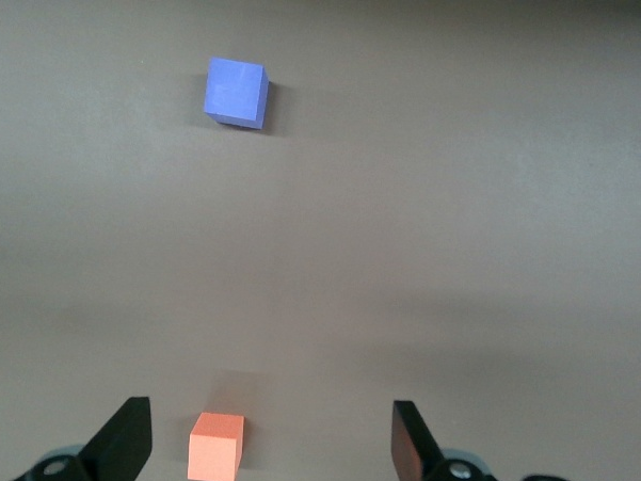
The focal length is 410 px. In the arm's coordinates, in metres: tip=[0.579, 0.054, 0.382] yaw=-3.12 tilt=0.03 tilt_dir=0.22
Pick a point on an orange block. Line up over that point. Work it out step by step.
Orange block: pixel (215, 443)
Where the gripper would land: (298, 267)
Gap right in the picture: about -0.108 m
Gap up in the picture: about -0.219 m
Picture right, in the arm's axes = (cos(yaw), sin(yaw)) = (cos(-3.12), sin(-3.12)) = (-1.000, -0.022)
Picture up, in the arm's axes = (-sin(yaw), cos(yaw)) = (0.022, -1.000)
Move = gap right * picture right + gap up * picture up = -0.108 * (-1.000, -0.022) + (-0.219) * (0.022, -1.000) = (0.103, 0.221) m
Goal = tip + move = (0.579, 0.054) + (0.103, 0.221) = (0.682, 0.275) m
Length of the move = sqrt(0.103^2 + 0.221^2) = 0.244 m
Already lined up (within 0.02 m)? 0.244 >= 0.02, so no
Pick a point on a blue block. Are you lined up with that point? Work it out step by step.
Blue block: pixel (237, 91)
Where the gripper would land: (298, 267)
Gap right in the picture: about -0.065 m
Gap up in the picture: about 0.208 m
Picture right, in the arm's axes = (cos(yaw), sin(yaw)) = (cos(-3.12), sin(-3.12)) = (-1.000, -0.022)
Picture up, in the arm's axes = (-sin(yaw), cos(yaw)) = (0.022, -1.000)
Move = gap right * picture right + gap up * picture up = -0.065 * (-1.000, -0.022) + 0.208 * (0.022, -1.000) = (0.070, -0.207) m
Goal = tip + move = (0.579, 0.054) + (0.070, -0.207) = (0.649, -0.153) m
Length of the move = sqrt(0.070^2 + (-0.207)^2) = 0.219 m
Lined up (within 0.02 m)? 0.219 >= 0.02, so no
